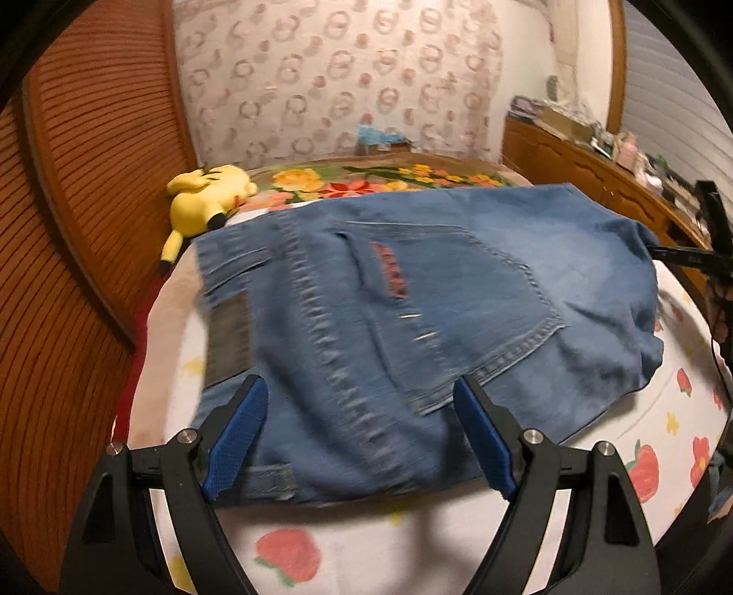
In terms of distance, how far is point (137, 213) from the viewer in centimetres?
58.6

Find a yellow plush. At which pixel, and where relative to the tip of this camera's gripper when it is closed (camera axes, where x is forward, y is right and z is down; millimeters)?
(206, 196), offset (583, -451, -366)

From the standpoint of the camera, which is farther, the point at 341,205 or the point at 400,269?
the point at 341,205

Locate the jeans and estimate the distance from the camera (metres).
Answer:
[412, 320], 0.159 metres

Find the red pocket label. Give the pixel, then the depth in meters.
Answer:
(390, 270), 0.185 meters

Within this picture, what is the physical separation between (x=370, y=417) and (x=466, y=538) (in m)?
0.089

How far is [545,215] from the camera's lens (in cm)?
27.5

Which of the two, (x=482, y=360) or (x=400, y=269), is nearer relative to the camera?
(x=482, y=360)

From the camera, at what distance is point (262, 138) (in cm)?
166.2

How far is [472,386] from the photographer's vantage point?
0.328ft

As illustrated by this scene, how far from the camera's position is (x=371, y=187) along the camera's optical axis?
1.041 metres

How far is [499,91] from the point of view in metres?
1.505

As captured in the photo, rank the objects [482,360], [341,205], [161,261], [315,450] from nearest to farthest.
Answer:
1. [315,450]
2. [482,360]
3. [341,205]
4. [161,261]

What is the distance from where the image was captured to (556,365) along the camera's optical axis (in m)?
0.138

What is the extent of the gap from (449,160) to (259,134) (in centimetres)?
129.1

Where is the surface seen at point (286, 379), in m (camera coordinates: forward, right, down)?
(0.137, -0.036, 0.035)

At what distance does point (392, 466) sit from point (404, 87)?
2.162 meters

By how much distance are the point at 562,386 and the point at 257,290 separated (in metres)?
0.202

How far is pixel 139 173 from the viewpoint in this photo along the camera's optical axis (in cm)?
57.0

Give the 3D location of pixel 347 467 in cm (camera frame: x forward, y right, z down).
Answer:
(10.5, -0.4, 6.6)
